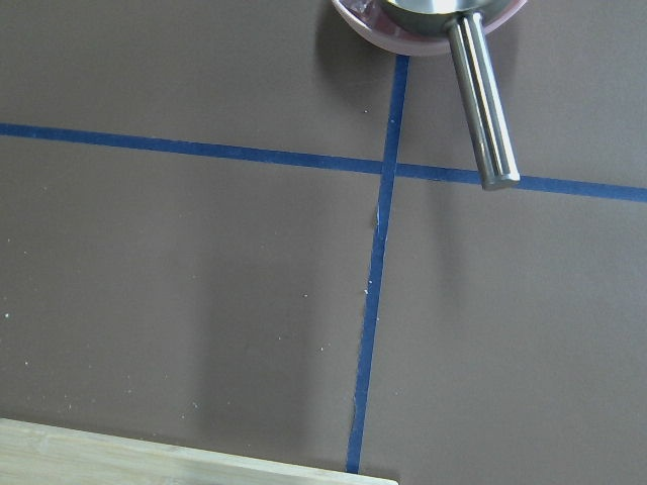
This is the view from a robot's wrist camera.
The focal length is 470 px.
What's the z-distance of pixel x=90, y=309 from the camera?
Approx. 377 millimeters
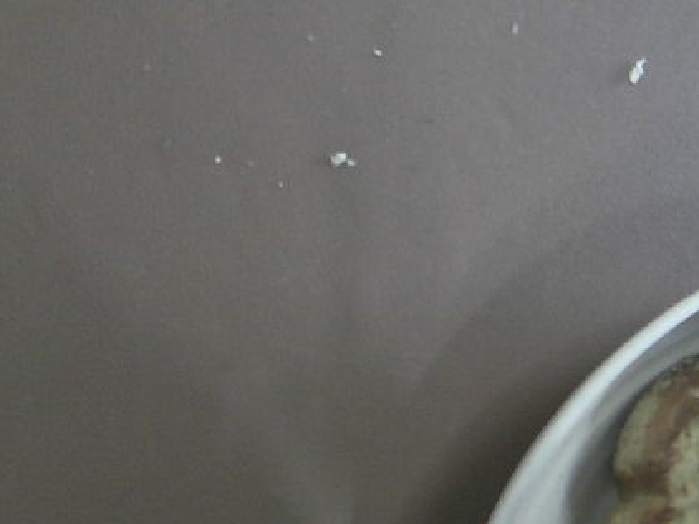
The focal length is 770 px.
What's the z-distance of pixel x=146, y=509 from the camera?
Approx. 154 millimeters
